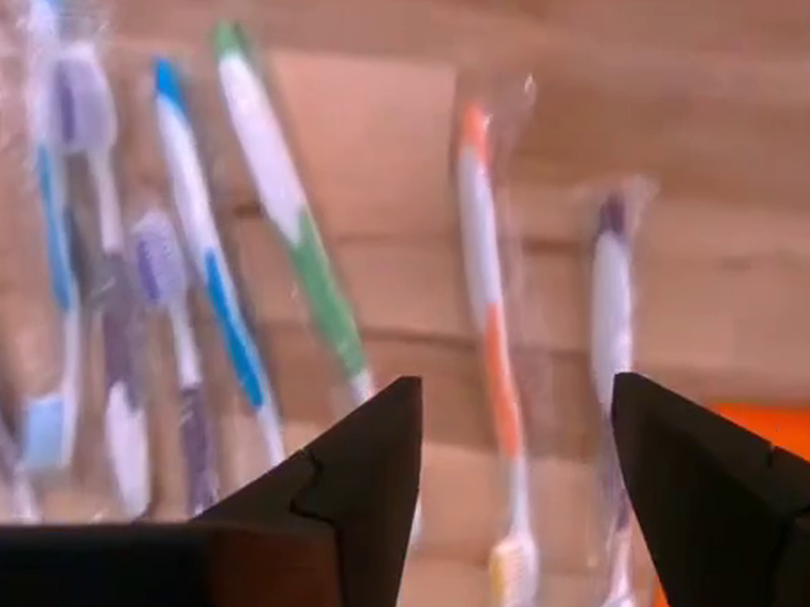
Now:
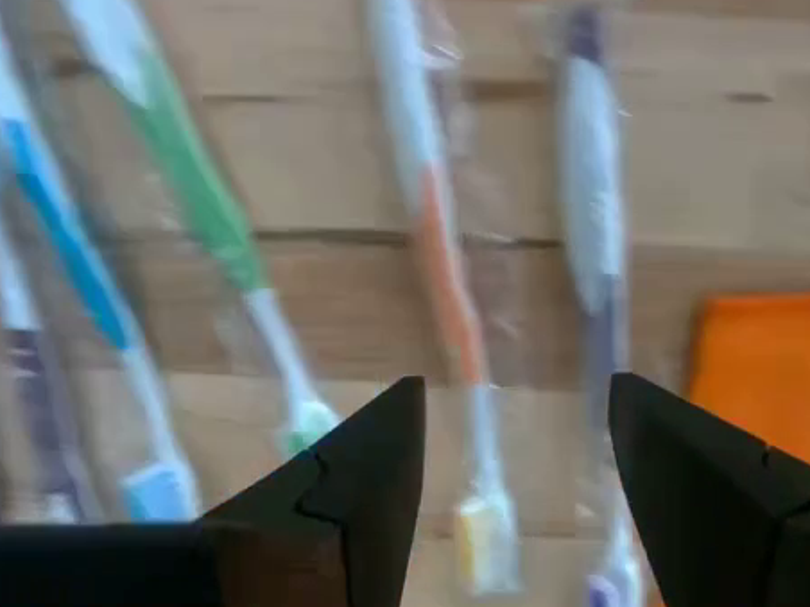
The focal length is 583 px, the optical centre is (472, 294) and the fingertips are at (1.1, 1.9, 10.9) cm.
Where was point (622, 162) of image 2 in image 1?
[636, 301]
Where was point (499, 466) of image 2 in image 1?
[528, 517]
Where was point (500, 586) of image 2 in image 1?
out of view
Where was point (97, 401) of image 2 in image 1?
[236, 440]
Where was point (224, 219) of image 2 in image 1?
[343, 322]
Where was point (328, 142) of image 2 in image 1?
[422, 275]
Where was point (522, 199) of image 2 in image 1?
[561, 322]
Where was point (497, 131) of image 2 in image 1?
[546, 274]
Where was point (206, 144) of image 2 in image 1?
[335, 270]
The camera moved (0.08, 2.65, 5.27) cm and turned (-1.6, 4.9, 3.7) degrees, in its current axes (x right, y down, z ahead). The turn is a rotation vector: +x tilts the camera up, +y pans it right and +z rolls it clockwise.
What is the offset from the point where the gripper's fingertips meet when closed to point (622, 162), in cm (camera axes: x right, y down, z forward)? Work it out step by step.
Same point in image 1: (636, 301)
Lens distortion: small
Corrected for the turn = (636, 301) rotated by (1.6, -4.9, -3.7) degrees = (583, 276)
Shift in y = 276 - 162 = 114 px
Pixels from centre = 276 - 294 = -18 px
Depth = (focal length * move down - pixels from centre * move ahead) / shift = (583 * 2.65 - (-18) * 5.27) / 114 = (1544.95 - (-94.86)) / 114 = 1639.81 / 114 = 14.4 cm
Right of the camera = (x - centre x) * depth / focal length = (622 - 472) * 14.4 / 583 = 3.7 cm
Down from the camera = (y - centre y) * depth / focal length = (162 - 294) * 14.4 / 583 = -3.3 cm
From the fingertips = (right, down, depth) - fingertips = (3.7, -3.3, 14.4) - (1.1, 1.9, 10.9) = (2.6, -5.2, 3.5) cm
Would closing now pinch that exact spot? no
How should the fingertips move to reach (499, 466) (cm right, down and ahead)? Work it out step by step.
Same point in image 1: (528, 517)
Lens distortion: small
Corrected for the turn = (528, 517) rotated by (1.6, -4.9, -3.7) degrees = (491, 495)
Shift in y = 495 - 466 = 29 px
Pixels from centre = 495 - 294 = 201 px
Depth = (focal length * move down - pixels from centre * move ahead) / shift = (583 * 2.65 - 201 * 5.27) / 29 = (1544.95 - 1059.27) / 29 = 485.68 / 29 = 16.7 cm
Right of the camera = (x - centre x) * depth / focal length = (499 - 472) * 16.7 / 583 = 0.8 cm
Down from the camera = (y - centre y) * depth / focal length = (466 - 294) * 16.7 / 583 = 4.9 cm
From the fingertips = (right, down, depth) - fingertips = (0.8, 4.9, 16.7) - (1.1, 1.9, 10.9) = (-0.3, 3.0, 5.8) cm
Would closing now pinch that exact spot? no
